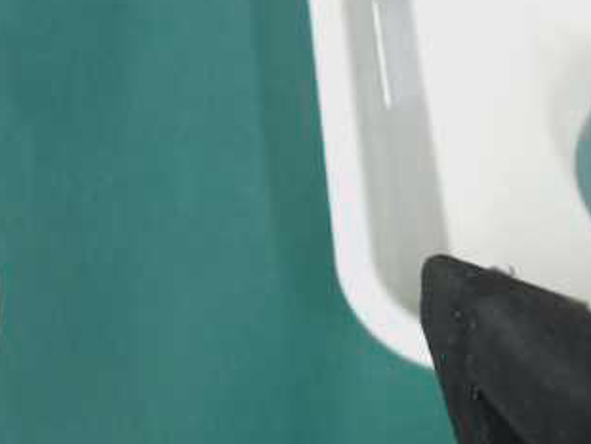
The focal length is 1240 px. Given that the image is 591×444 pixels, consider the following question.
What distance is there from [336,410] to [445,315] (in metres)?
0.205

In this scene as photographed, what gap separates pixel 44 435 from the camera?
12.96 inches

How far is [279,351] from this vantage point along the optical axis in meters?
0.348

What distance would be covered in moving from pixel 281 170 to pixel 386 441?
0.289ft

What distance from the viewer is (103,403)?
33.5 cm

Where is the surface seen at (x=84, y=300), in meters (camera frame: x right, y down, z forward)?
(-0.060, 0.022, 0.348)

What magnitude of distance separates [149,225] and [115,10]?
0.252 feet

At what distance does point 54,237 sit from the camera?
1.167ft

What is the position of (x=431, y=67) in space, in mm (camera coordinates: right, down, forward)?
(43, -49, 395)

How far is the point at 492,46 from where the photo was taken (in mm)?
401

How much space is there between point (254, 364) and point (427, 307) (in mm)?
199

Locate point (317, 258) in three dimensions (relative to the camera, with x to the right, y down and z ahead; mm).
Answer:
(6, 11, 362)

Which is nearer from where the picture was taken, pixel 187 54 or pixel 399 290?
pixel 399 290

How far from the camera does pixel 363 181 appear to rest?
1.093 ft

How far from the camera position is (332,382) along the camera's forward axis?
0.345 meters

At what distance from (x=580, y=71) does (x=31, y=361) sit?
19.6 cm

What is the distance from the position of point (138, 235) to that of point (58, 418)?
60 mm

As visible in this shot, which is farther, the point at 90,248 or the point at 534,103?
the point at 534,103

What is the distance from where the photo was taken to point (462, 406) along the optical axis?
138 mm

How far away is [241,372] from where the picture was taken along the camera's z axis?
343 millimetres
